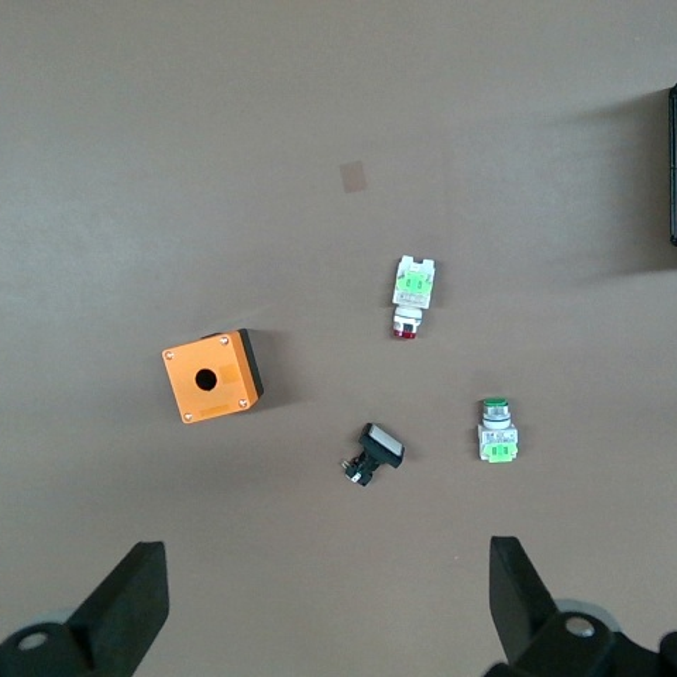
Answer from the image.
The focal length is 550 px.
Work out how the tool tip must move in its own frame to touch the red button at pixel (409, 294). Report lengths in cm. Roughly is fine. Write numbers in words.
five centimetres right, eight centimetres up, forty centimetres forward
